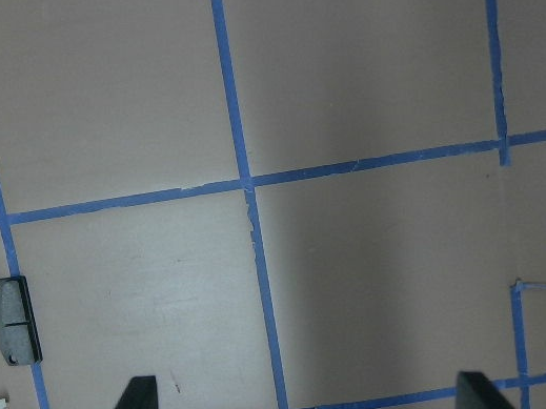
How far apart, point to point, are the spot at 24,246 and the spot at 223,2 in meters? Answer in a sentence.
=> It's about 0.299 m.
I need the actual distance from the spot at 331,351 to the spot at 490,312, not the on-screen one. Answer in meters. Answer in a sentence.
=> My estimate is 0.160 m.
Depth to the spot at 331,351, please. Answer in meters. Tell me briefly.
=> Somewhere near 0.485 m.
Does the spot at 490,312 fall at a range of less than 1 m from the camera? True or false?
=> true
Measure the spot at 123,117 to the spot at 60,61, straight line. Answer in meters. Tell me briefly.
=> About 0.076 m.
How far off is the spot at 223,2 from whoever took this picture in meters? Tell me briefly.
=> Around 0.442 m.
